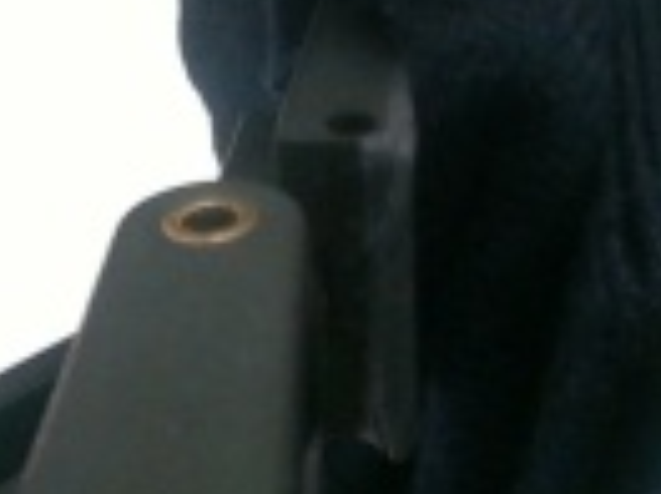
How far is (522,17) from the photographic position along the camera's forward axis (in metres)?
0.086

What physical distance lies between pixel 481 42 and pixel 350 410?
3.2 cm

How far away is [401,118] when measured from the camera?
0.286ft

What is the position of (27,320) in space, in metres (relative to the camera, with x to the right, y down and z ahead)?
(-0.087, 0.021, 0.337)

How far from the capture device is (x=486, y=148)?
8.7 centimetres

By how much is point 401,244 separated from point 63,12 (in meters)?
0.376

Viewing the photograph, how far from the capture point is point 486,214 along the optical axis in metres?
0.088

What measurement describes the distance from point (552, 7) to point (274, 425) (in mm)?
44

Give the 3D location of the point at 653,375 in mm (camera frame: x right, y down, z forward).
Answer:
(24, 10, 81)

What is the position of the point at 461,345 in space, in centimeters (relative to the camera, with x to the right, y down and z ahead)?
(1.1, 0.8, 9.1)

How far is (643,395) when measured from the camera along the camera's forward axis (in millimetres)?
82

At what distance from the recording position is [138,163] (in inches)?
15.29

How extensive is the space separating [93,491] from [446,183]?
4.1 centimetres

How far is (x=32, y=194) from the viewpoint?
1.209 feet

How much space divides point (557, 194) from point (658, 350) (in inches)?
0.58

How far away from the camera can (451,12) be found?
88 mm

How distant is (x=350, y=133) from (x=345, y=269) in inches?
0.43

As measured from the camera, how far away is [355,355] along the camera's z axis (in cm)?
9.1
